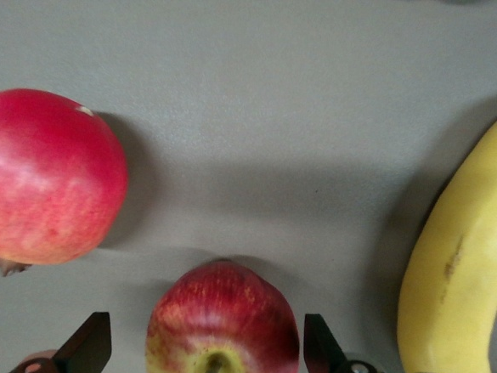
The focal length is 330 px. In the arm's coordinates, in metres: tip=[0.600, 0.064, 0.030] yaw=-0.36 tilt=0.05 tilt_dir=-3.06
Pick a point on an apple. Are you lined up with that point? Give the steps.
Apple: at (221, 340)
Going straight down, the gripper lands at: (207, 332)
Offset right in the image ≈ 0.009 m
Offset up in the image ≈ 0.010 m (as if seen from straight overhead; perspective puts the point's pixel below the landing spot)
Image right, in the arm's axes = (cos(yaw), sin(yaw)) = (cos(-0.36), sin(-0.36)) = (0.936, -0.352)
Image up, in the arm's axes = (-sin(yaw), cos(yaw)) = (0.352, 0.936)
Move = offset right · image right + offset up · image up = 0.009 · (0.936, -0.352) + 0.010 · (0.352, 0.936) = (0.012, 0.006) m
New position = tip + move = (0.600, 0.064) + (0.012, 0.006) = (0.612, 0.070) m
Distance to move = √(0.012² + 0.006²) = 0.013 m
Lined up (within 0.02 m)? 0.013 < 0.02, so yes
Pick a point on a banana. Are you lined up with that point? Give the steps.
Banana: at (451, 290)
Going straight down, the gripper lands at: (207, 332)
Offset right in the image ≈ 0.117 m
Offset up in the image ≈ 0.022 m
Image right, in the arm's axes = (cos(yaw), sin(yaw)) = (cos(-0.36), sin(-0.36)) = (0.936, -0.352)
Image up, in the arm's axes = (-sin(yaw), cos(yaw)) = (0.352, 0.936)
Move = offset right · image right + offset up · image up = 0.117 · (0.936, -0.352) + 0.022 · (0.352, 0.936) = (0.117, -0.021) m
New position = tip + move = (0.600, 0.064) + (0.117, -0.021) = (0.717, 0.043) m
Distance to move = √(0.117² + (-0.021)²) = 0.119 m
Lined up (within 0.02 m)? 0.119 ≥ 0.02, so no
